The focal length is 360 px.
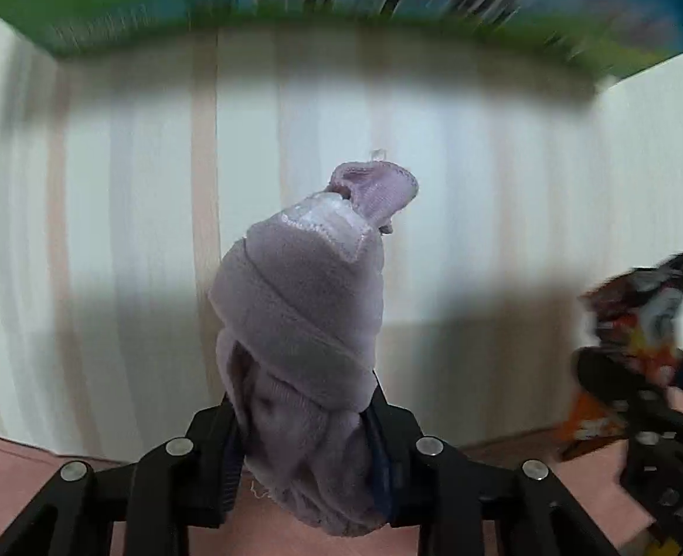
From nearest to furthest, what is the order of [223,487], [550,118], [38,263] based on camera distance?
1. [223,487]
2. [38,263]
3. [550,118]

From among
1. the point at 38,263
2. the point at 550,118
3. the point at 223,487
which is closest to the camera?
the point at 223,487

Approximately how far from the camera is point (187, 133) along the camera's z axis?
0.14 m

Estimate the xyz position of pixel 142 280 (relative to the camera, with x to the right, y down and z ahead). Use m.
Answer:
(-0.088, 0.001, 0.142)

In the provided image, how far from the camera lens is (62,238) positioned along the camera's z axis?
5.25 inches

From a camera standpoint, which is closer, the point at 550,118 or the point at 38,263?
the point at 38,263

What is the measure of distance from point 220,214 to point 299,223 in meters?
0.08

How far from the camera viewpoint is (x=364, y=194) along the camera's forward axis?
3.48 inches

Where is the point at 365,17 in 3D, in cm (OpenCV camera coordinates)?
(1.5, -12.3, 13.8)

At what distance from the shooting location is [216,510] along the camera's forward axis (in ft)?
0.19

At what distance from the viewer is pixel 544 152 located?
0.17 metres

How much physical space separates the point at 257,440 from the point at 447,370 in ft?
0.37

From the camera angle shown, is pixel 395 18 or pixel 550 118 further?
pixel 550 118

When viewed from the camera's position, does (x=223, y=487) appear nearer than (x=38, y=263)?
Yes

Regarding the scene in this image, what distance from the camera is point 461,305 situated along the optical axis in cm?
16.9

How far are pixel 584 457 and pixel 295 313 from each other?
0.27 metres

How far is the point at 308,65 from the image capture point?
0.14 metres

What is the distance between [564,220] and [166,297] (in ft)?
0.69

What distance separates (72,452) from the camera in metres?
0.14

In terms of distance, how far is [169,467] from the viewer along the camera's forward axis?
63 millimetres

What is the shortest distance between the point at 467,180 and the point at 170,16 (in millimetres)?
158

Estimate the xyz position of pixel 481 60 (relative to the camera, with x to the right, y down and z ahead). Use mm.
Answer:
(78, -115, 157)

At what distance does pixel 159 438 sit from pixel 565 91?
0.30 m
